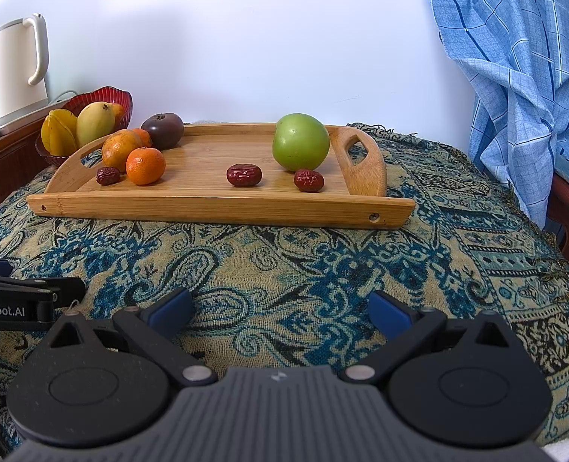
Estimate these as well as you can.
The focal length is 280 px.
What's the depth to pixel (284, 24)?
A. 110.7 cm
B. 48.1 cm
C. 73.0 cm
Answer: B
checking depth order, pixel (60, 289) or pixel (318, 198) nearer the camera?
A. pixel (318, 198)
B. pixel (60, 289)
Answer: B
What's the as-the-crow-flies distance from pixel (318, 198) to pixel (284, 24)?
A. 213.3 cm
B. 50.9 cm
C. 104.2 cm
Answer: B
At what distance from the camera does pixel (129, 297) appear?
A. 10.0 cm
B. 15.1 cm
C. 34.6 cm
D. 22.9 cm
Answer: B
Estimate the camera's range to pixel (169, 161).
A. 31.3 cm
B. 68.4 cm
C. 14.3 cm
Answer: A
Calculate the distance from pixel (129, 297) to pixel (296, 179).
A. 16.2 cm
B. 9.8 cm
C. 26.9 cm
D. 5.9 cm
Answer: A
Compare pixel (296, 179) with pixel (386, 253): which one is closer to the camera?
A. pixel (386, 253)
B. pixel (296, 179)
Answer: A
